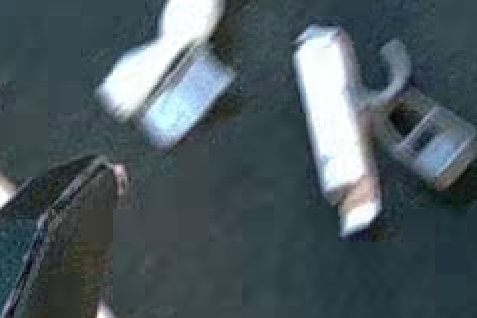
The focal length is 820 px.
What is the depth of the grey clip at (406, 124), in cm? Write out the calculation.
True span ≈ 5.7 cm
Endpoints: (382, 146), (434, 101)
Span in pixels = √((434 - 382)² + (146 - 101)²) = 69 px
Distance = focal length · true span / span in pixels = 820 · 5.7 / 69 = 67.7 cm
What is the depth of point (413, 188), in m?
0.684
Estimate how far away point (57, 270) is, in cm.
8.5
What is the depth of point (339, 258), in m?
0.679
